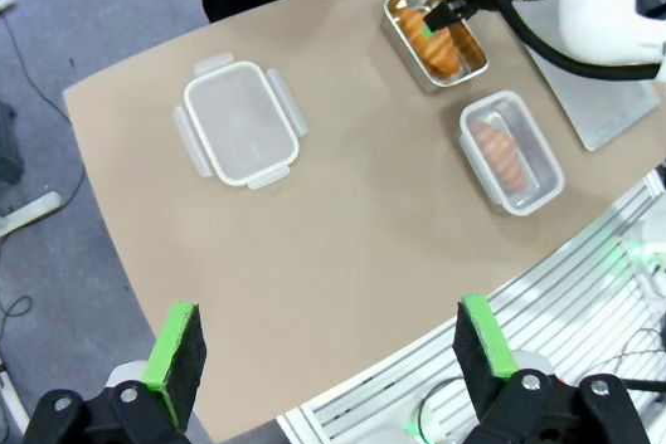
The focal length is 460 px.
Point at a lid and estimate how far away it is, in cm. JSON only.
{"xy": [242, 122], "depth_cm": 68.1}
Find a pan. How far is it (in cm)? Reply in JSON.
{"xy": [470, 48], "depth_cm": 74.8}
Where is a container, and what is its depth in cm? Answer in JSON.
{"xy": [511, 151], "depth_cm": 72.1}
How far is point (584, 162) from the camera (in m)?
0.773
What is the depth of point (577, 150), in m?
0.776
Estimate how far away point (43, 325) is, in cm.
133.3
